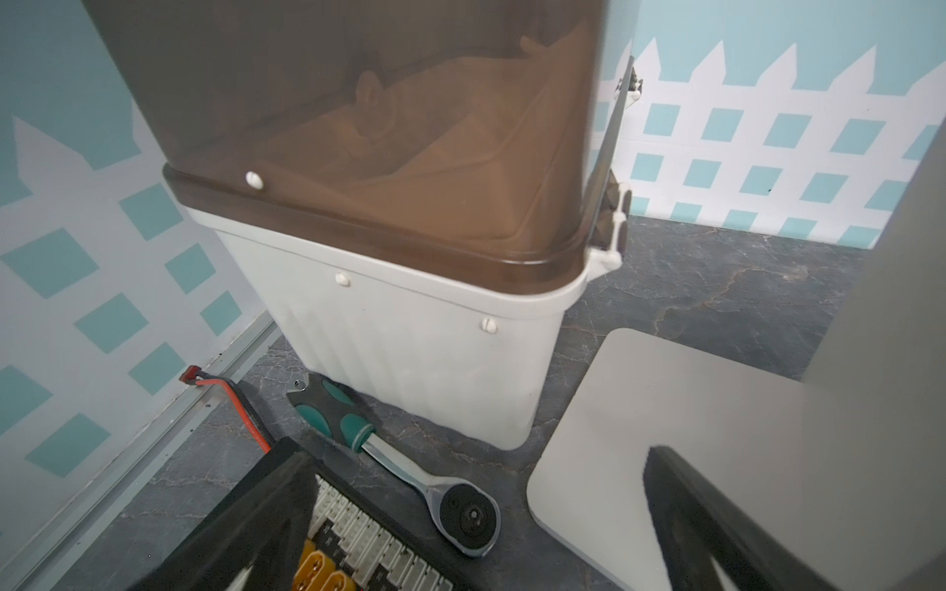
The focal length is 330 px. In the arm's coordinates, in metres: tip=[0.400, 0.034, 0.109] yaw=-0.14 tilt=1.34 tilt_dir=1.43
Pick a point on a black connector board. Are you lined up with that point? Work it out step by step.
Black connector board: pixel (358, 537)
Where the gripper would land, going straight down: (475, 560)
Offset right in the image ≈ -0.055 m
Offset up in the image ≈ 0.007 m
Image right, in the arm's axes = (cos(yaw), sin(yaw)) = (cos(-0.14), sin(-0.14)) = (0.990, -0.140)
Image up, in the arm's axes = (-sin(yaw), cos(yaw)) = (0.140, 0.990)
Move = offset right * image right + offset up * image up = -0.055 * (0.990, -0.140) + 0.007 * (0.140, 0.990) = (-0.053, 0.015) m
New position = tip + move = (0.400, 0.034) + (-0.053, 0.015) = (0.347, 0.049) m
Distance to move = sqrt((-0.053)^2 + 0.015^2) = 0.055 m
Lined up (within 0.02 m)? 0.055 >= 0.02, so no
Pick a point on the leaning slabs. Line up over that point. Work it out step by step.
Leaning slabs: pixel (613, 436)
Where the gripper would land, going straight down: (475, 560)
Offset right in the image ≈ 0.084 m
Offset up in the image ≈ 0.058 m
Image right, in the arm's axes = (cos(yaw), sin(yaw)) = (cos(-0.14), sin(-0.14)) = (0.990, -0.140)
Image up, in the arm's axes = (-sin(yaw), cos(yaw)) = (0.140, 0.990)
Move = offset right * image right + offset up * image up = 0.084 * (0.990, -0.140) + 0.058 * (0.140, 0.990) = (0.091, 0.046) m
New position = tip + move = (0.400, 0.034) + (0.091, 0.046) = (0.491, 0.080) m
Distance to move = sqrt(0.091^2 + 0.046^2) = 0.102 m
Lined up before moving (within 0.02 m)? 0.102 >= 0.02, so no
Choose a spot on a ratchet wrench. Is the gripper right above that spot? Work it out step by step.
Ratchet wrench: pixel (399, 459)
Where the gripper would land, going straight down: (475, 560)
Offset right in the image ≈ -0.042 m
Offset up in the image ≈ 0.043 m
Image right, in the arm's axes = (cos(yaw), sin(yaw)) = (cos(-0.14), sin(-0.14)) = (0.990, -0.140)
Image up, in the arm's axes = (-sin(yaw), cos(yaw)) = (0.140, 0.990)
Move = offset right * image right + offset up * image up = -0.042 * (0.990, -0.140) + 0.043 * (0.140, 0.990) = (-0.036, 0.048) m
New position = tip + move = (0.400, 0.034) + (-0.036, 0.048) = (0.364, 0.082) m
Distance to move = sqrt((-0.036)^2 + 0.048^2) = 0.060 m
Lined up (within 0.02 m)? 0.060 >= 0.02, so no
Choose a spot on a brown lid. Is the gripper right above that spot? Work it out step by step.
Brown lid: pixel (389, 154)
Where the gripper would land, going straight down: (475, 560)
Offset right in the image ≈ -0.025 m
Offset up in the image ≈ 0.051 m
Image right, in the arm's axes = (cos(yaw), sin(yaw)) = (cos(-0.14), sin(-0.14)) = (0.990, -0.140)
Image up, in the arm's axes = (-sin(yaw), cos(yaw)) = (0.140, 0.990)
Move = offset right * image right + offset up * image up = -0.025 * (0.990, -0.140) + 0.051 * (0.140, 0.990) = (-0.018, 0.054) m
New position = tip + move = (0.400, 0.034) + (-0.018, 0.054) = (0.382, 0.088) m
Distance to move = sqrt((-0.018)^2 + 0.054^2) = 0.057 m
Lined up (within 0.02 m)? 0.057 >= 0.02, so no
